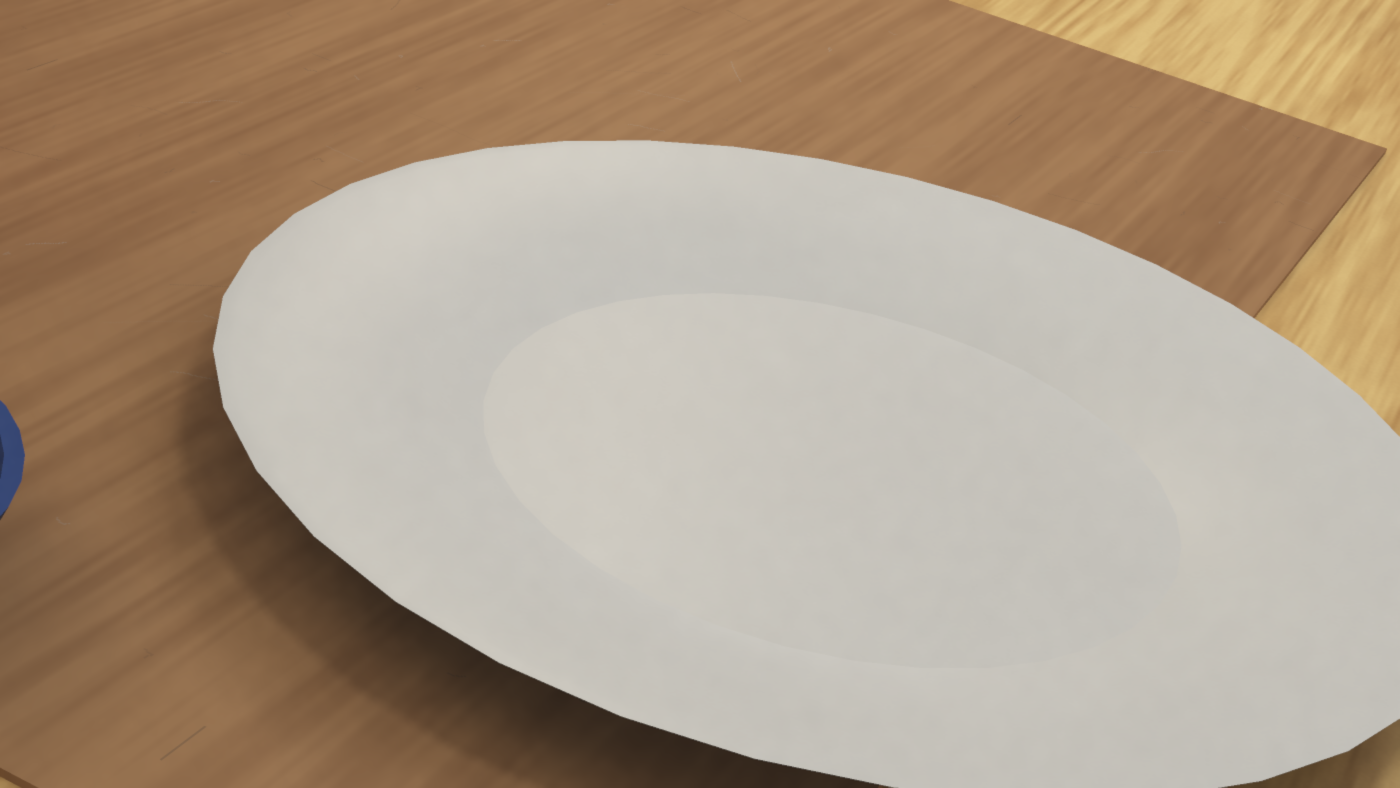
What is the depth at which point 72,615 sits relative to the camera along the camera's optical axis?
0.36 meters

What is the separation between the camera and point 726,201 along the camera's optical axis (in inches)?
20.37

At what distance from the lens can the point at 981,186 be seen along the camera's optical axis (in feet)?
1.92

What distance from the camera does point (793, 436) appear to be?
44.8 centimetres

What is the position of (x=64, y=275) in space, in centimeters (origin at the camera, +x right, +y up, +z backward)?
(-12.2, 2.3, -45.8)

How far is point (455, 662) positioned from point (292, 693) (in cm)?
2.7

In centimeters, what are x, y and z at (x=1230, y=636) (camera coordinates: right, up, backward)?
(8.9, -4.1, -40.3)

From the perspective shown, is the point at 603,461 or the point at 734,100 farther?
the point at 734,100

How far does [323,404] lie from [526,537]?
0.143 ft

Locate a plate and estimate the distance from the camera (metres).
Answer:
(828, 466), 0.440 metres

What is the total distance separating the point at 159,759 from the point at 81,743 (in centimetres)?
1.1

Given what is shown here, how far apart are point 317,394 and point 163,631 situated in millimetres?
60

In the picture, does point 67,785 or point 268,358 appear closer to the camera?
point 67,785

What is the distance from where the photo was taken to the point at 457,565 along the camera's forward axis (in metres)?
0.37

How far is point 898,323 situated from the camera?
499 millimetres

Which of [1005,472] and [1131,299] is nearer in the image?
[1005,472]

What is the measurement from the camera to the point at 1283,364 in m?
0.49

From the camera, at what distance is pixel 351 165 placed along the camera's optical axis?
1.730 ft
